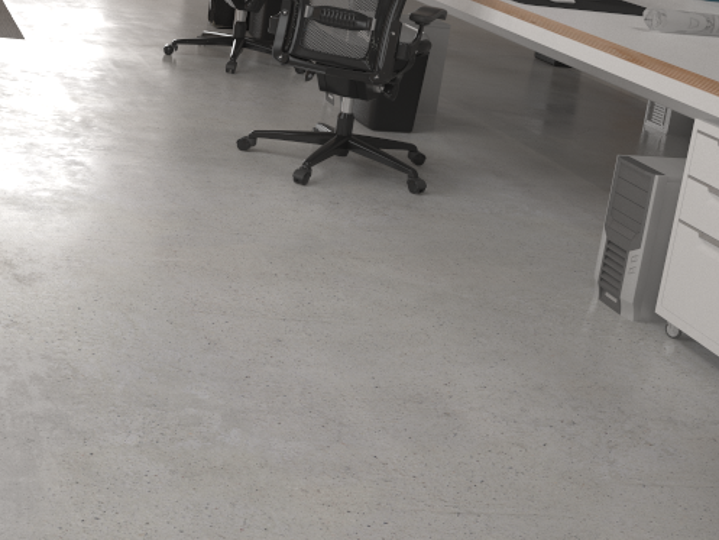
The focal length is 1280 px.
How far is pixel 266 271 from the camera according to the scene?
3.84 m

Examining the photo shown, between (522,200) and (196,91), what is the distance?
5.93ft

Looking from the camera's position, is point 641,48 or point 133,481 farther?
point 641,48

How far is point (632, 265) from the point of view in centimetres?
388

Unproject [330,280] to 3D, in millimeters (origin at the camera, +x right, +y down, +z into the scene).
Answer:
(-87, 28, 3851)

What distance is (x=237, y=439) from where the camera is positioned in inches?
111

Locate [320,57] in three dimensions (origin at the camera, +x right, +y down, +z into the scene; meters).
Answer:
(-0.14, -0.79, 4.72)

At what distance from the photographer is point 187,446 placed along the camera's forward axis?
2.75 meters

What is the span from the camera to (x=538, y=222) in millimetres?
4787

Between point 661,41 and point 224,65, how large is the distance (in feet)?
10.0

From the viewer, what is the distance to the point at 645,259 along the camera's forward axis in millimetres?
3862

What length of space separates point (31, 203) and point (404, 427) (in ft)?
5.52

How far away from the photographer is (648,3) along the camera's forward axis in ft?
17.6

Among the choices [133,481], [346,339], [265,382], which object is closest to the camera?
[133,481]

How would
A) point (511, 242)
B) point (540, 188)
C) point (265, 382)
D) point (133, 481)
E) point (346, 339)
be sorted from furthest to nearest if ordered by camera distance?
point (540, 188), point (511, 242), point (346, 339), point (265, 382), point (133, 481)

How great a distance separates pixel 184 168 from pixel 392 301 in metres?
1.32

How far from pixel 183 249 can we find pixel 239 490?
1.40 meters

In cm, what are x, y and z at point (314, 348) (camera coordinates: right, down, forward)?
(-12, 20, 335)

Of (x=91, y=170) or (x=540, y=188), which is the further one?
(x=540, y=188)

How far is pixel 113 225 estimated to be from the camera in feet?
13.2

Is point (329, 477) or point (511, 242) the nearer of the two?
point (329, 477)

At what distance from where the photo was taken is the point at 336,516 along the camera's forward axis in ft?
8.50

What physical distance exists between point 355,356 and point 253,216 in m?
1.11
